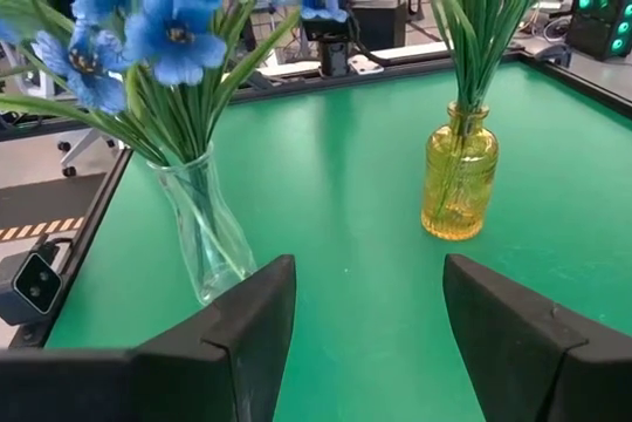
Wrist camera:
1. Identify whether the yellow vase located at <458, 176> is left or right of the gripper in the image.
right
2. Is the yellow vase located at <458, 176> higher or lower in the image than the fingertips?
higher
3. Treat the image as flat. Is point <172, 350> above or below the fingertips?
below
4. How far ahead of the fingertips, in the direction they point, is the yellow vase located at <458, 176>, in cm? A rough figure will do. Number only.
23
